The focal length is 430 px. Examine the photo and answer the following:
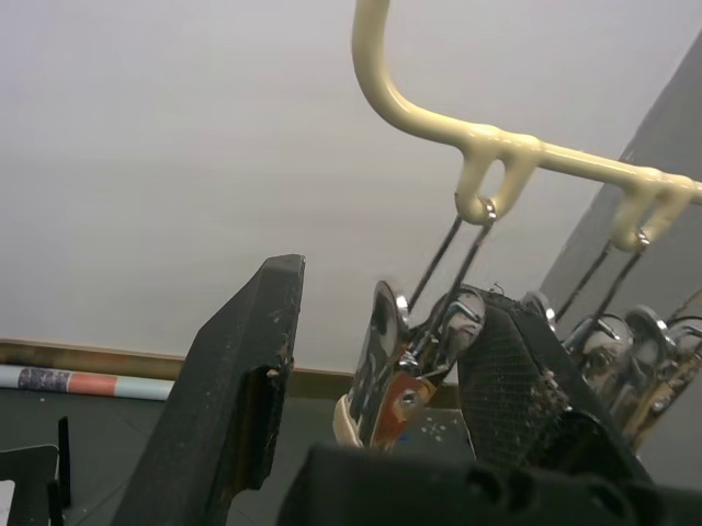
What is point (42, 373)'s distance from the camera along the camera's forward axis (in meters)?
0.761

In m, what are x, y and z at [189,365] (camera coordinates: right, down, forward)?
(-0.025, 0.016, 0.067)

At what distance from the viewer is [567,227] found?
72.0 cm

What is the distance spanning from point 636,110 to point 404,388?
763mm

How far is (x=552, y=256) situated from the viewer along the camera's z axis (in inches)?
29.45

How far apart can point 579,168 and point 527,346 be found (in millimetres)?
80

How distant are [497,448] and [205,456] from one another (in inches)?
1.93

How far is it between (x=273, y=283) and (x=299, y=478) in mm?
37

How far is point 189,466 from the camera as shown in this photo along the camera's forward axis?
0.202 ft

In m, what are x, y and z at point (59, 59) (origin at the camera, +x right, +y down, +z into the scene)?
(-0.372, -0.265, 0.543)

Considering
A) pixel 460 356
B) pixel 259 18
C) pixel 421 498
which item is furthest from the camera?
pixel 259 18

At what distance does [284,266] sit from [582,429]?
62mm

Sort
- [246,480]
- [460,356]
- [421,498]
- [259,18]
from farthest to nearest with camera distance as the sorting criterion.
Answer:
[259,18] → [460,356] → [246,480] → [421,498]

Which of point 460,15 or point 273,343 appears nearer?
point 273,343

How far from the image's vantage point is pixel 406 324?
0.099 metres

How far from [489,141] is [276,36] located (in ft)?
1.746

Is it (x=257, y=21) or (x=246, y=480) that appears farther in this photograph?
(x=257, y=21)

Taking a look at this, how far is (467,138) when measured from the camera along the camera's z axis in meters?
0.113

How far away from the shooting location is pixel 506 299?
0.091 meters

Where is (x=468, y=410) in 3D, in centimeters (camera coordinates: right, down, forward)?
(2.4, 3.0, 8.9)

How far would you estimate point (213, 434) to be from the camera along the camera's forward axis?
0.211ft

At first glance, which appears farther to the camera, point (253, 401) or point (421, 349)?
point (421, 349)

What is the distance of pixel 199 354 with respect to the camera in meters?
0.069
